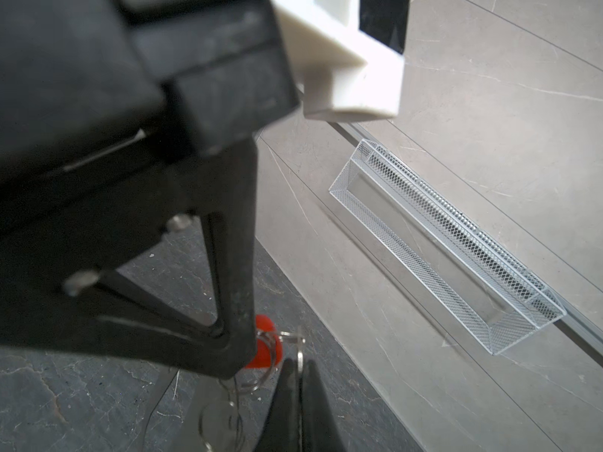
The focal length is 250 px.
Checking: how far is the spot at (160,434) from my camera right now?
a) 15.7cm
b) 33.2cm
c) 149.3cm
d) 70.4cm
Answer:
b
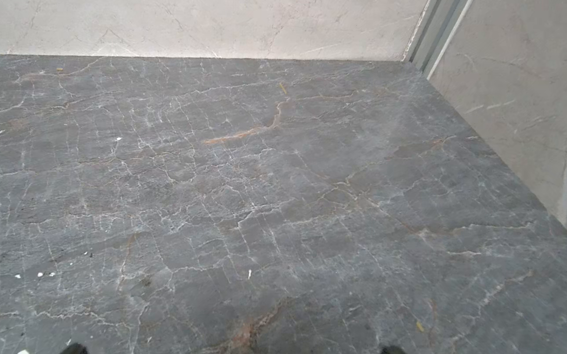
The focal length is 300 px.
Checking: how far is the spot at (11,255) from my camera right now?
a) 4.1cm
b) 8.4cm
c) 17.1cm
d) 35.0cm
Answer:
c
